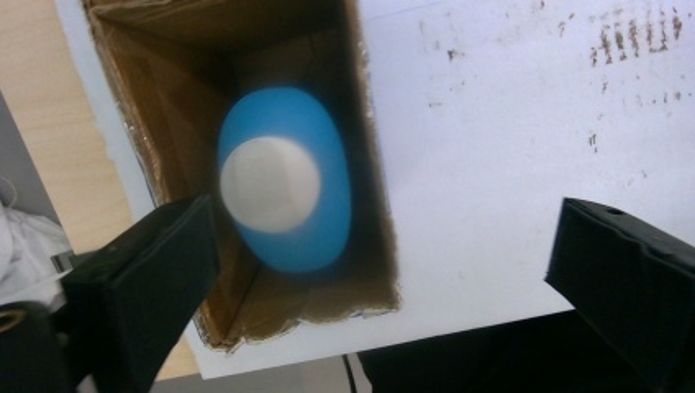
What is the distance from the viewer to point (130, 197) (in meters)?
0.33

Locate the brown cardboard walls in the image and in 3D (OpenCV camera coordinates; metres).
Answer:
(149,123), at (-0.085, -0.032, 0.153)

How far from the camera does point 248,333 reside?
0.18 metres

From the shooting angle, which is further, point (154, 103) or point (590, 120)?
point (590, 120)

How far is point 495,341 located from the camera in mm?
509

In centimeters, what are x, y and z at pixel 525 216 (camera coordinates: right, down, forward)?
(16.1, 1.8, 32.3)

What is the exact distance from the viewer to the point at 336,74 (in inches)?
11.35

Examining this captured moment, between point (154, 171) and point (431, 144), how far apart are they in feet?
0.73

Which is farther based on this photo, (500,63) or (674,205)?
(674,205)

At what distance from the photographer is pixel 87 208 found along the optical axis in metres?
0.34

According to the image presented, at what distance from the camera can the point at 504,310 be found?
34.6 centimetres

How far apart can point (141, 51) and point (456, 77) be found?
229 millimetres

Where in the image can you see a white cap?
(271, 184)

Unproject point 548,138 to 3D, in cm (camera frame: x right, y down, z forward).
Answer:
(17.3, -5.1, 30.5)

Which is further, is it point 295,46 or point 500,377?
point 500,377

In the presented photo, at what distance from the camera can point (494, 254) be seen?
13.05 inches

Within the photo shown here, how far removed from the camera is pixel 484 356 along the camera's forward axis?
1.634 feet

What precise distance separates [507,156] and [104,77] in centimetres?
35.3

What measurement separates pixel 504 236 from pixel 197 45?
290 mm
